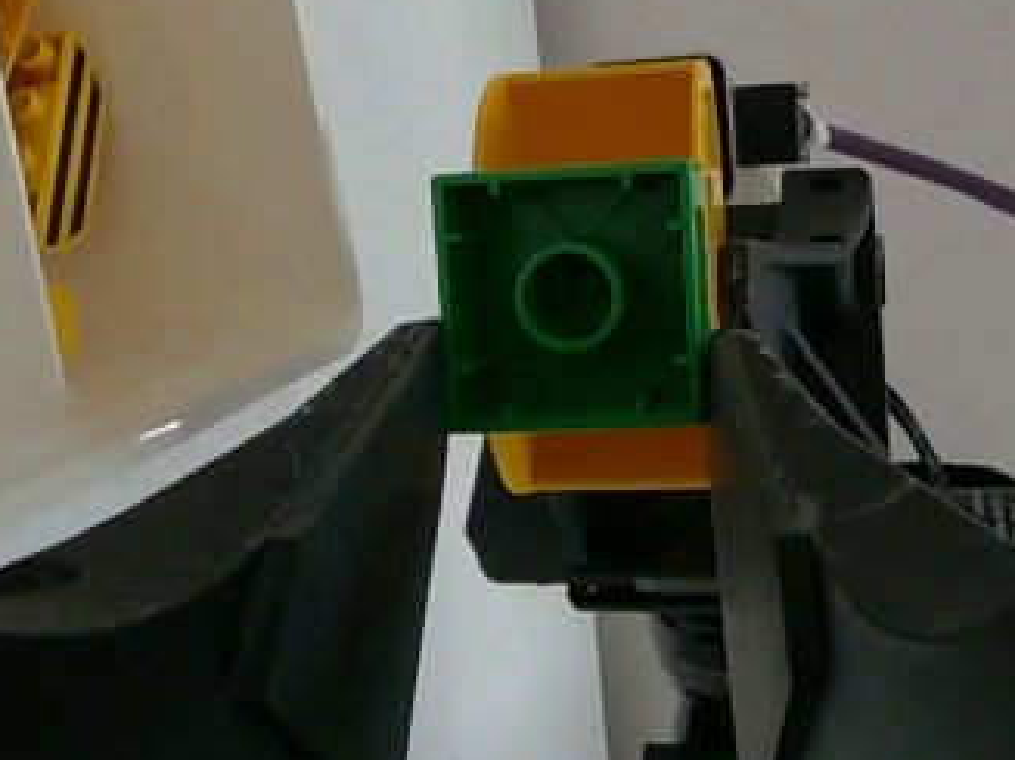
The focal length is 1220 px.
Measured across, the green brick comes to 32 millimeters.
The camera is separated from the green brick by 154 millimeters.
